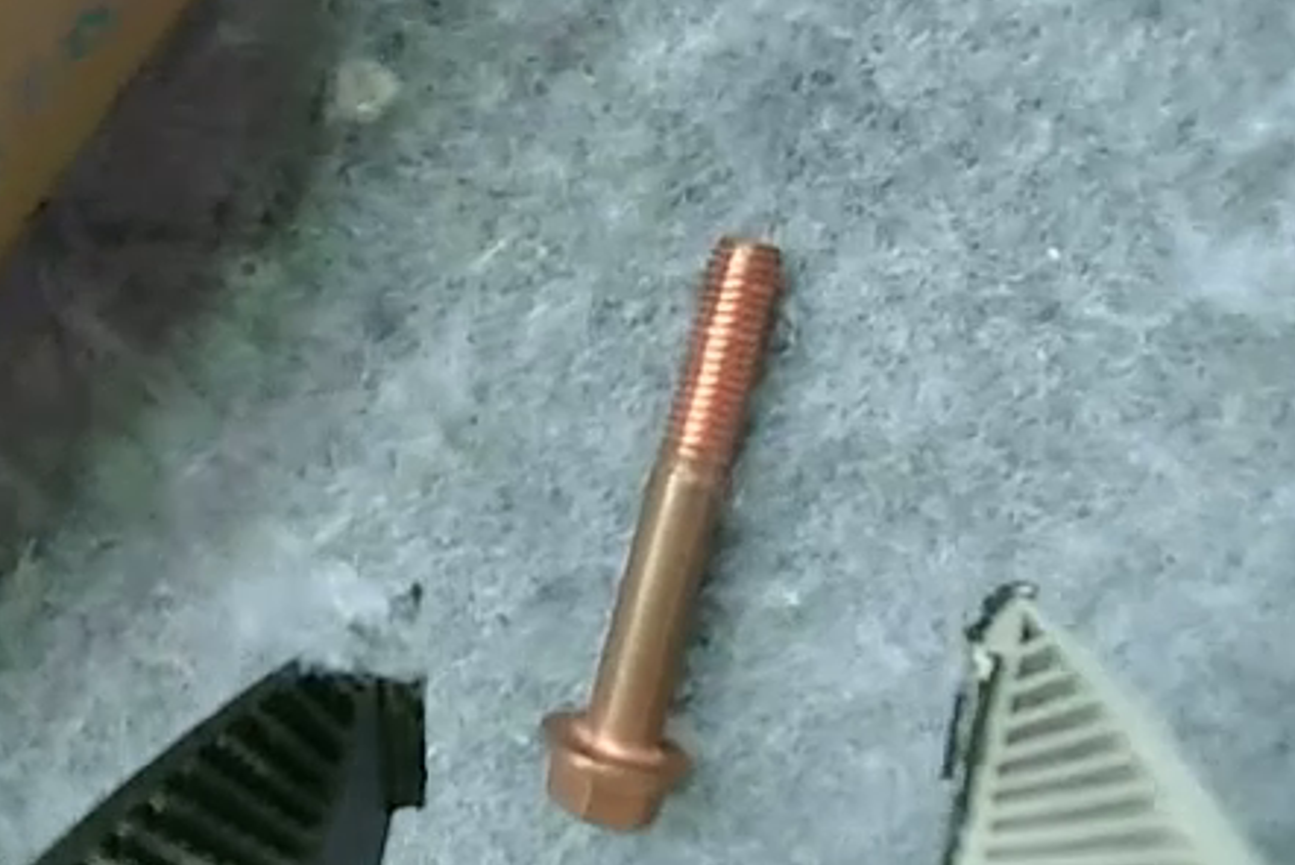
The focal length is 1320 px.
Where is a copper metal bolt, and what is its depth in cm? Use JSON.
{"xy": [666, 535], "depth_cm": 16.4}
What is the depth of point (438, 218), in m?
0.169
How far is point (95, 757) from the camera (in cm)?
18.5
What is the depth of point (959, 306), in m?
0.165
